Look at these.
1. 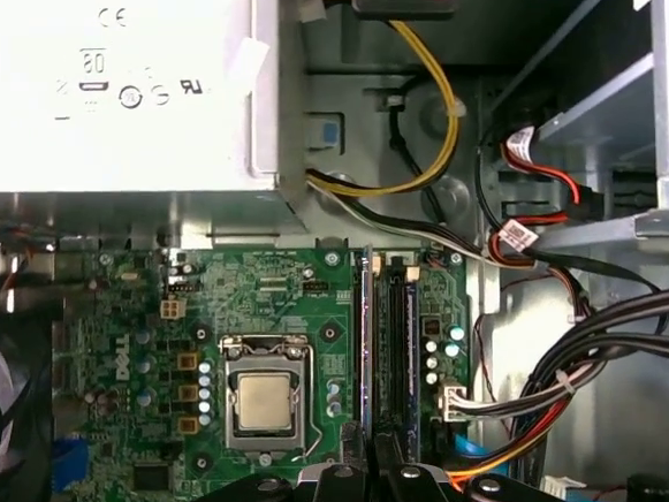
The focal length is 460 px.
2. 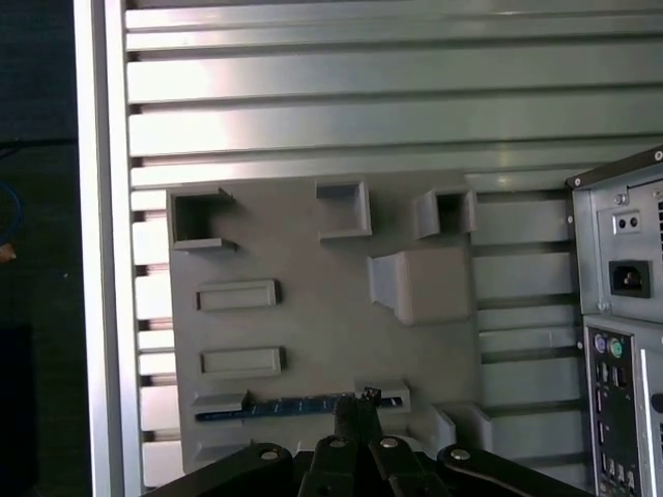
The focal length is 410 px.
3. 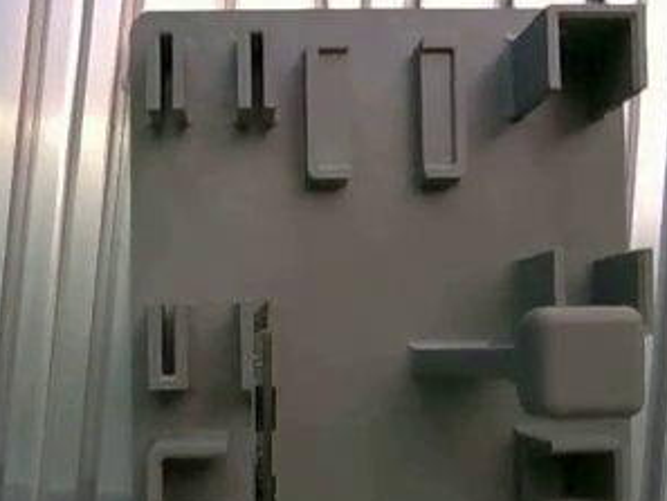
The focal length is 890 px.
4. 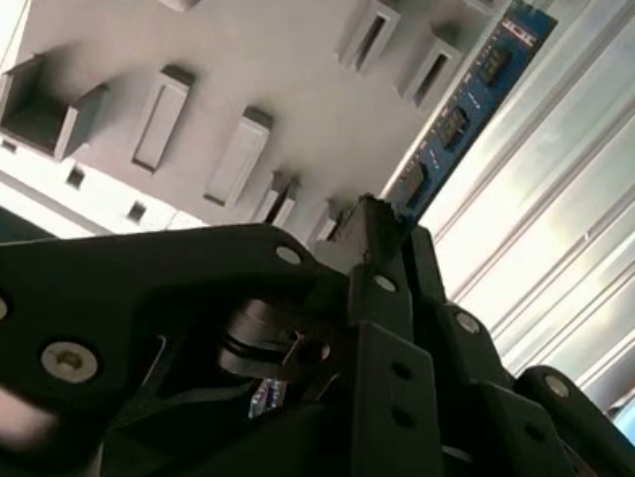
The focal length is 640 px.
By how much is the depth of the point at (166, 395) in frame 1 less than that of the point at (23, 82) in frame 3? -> 10.8 cm
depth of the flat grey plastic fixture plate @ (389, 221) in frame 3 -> roughly 38.1 cm
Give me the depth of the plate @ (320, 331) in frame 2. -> roughly 29.2 cm
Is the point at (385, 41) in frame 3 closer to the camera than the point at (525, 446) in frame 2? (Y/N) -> N
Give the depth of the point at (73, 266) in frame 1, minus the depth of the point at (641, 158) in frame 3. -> -14.6 cm
